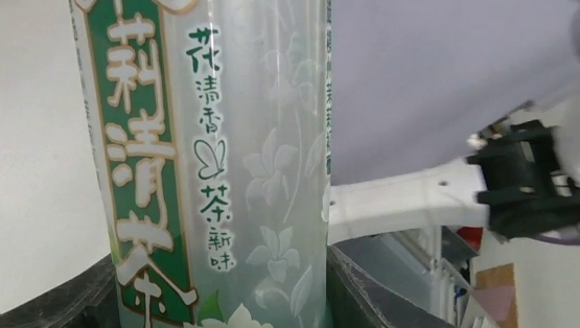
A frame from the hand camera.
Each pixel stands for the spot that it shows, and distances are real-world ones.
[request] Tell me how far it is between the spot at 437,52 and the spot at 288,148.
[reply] 68.7 cm.
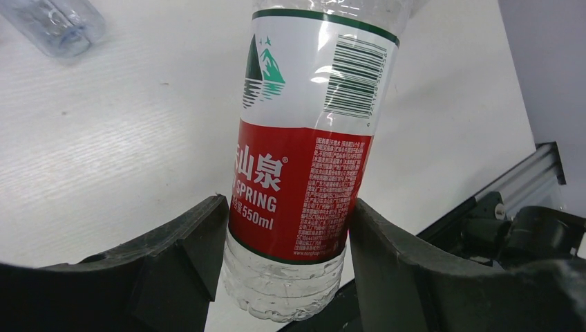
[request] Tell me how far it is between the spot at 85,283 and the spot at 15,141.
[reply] 29.0 cm.
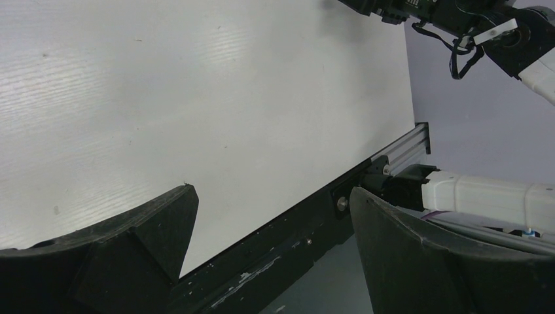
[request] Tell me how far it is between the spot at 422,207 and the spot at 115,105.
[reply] 49.9 cm.
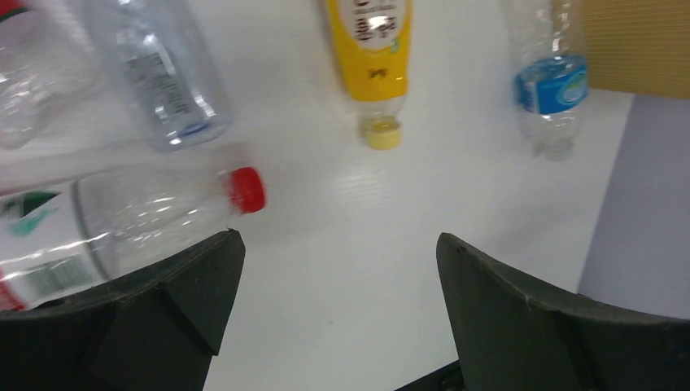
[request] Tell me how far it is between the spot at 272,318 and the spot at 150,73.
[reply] 22.6 cm.
